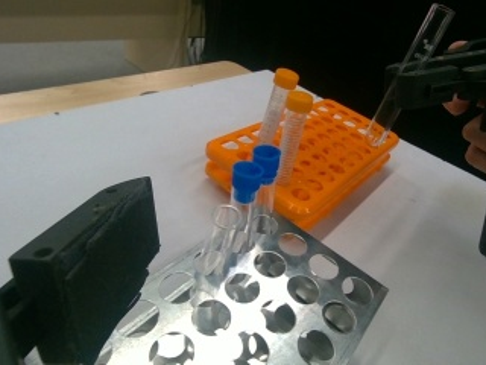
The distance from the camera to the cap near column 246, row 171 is 0.174 m.
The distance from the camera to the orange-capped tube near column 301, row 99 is 0.249 m.
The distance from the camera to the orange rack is 0.357 m.
